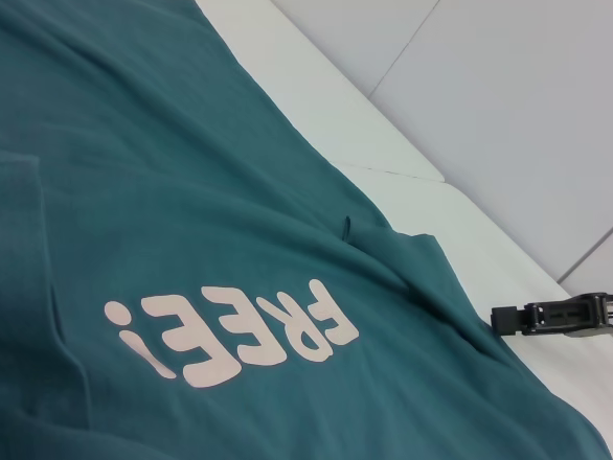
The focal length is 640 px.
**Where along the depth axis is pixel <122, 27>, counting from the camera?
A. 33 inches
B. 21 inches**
B. 21 inches

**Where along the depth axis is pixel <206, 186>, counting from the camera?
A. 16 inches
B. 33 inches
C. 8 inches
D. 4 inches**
A. 16 inches

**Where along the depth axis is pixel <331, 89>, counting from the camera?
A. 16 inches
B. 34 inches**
B. 34 inches

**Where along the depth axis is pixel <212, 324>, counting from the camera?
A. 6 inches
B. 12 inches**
B. 12 inches

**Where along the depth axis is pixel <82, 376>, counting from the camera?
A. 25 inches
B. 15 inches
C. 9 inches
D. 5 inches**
C. 9 inches

